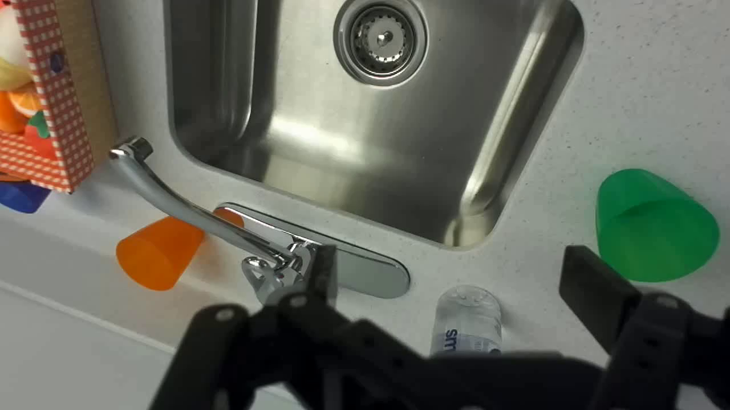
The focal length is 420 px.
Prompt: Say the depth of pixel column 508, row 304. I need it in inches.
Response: About 18.9 in

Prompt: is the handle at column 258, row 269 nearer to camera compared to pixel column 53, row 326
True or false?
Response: True

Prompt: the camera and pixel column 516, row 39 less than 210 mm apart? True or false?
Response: False

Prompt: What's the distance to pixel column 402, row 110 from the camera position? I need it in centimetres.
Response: About 55.7 cm

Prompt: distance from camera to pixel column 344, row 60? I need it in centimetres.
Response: About 54.7 cm

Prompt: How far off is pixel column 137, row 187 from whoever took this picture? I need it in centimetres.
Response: About 33.5 cm

